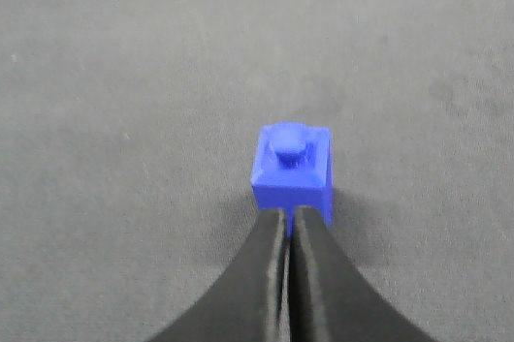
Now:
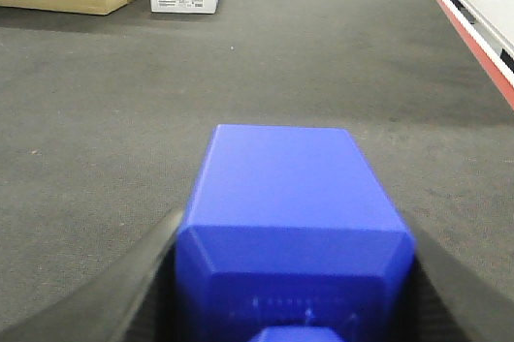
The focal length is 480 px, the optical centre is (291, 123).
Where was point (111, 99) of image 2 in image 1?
out of view
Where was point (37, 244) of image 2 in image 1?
[41, 170]
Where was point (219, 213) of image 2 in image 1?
moved
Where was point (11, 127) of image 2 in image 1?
out of view
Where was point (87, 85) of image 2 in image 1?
out of view
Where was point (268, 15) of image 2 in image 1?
out of view
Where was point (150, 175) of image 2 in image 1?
[147, 71]
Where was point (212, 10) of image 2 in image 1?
out of view
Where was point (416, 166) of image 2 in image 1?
[450, 18]
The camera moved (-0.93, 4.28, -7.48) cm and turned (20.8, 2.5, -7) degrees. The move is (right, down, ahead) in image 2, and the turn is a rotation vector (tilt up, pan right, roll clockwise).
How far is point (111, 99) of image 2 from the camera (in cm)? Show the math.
Match in image 1: out of view, so can't triangulate
Depth by eye ≈ 69.2 cm
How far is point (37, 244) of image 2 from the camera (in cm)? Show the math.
Match in image 1: (41, 170)
Lens distortion: small
Without the rotation = (41, 170) rotated by (-20.8, -2.5, 7) degrees = (-29, 326)
Shift in y = 326 − 244 = 82 px
Pixels from centre = 326 − 123 = 203 px
Depth = (focal length × move down − pixels from centre × move ahead) / shift = (480 × 4.28 − 203 × (-7.48)) / 82 = (2054.4 − (-1518.44)) / 82 = 3572.84 / 82 = 43.6 cm
